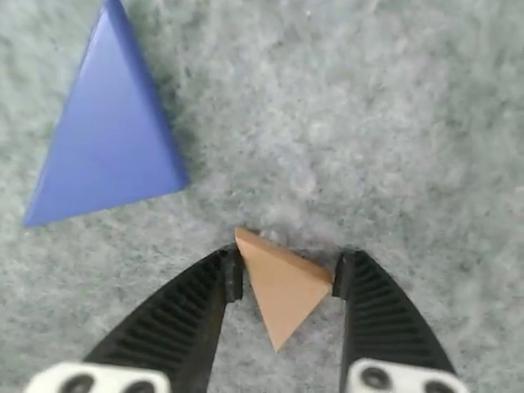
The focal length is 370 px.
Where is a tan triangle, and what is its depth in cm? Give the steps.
Pixel: (282, 291)
Endpoints: (253, 290), (320, 266)
Apparent size = sqrt((320 - 253)^2 + (290 - 266)^2) = 71 px
Real size: about 2.3 cm
Distance from the camera = focal length * real size / apparent size = 370 * 2.3 / 71 = 12.0 cm
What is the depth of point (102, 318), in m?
0.130
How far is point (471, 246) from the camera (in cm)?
12.0
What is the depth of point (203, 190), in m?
0.111
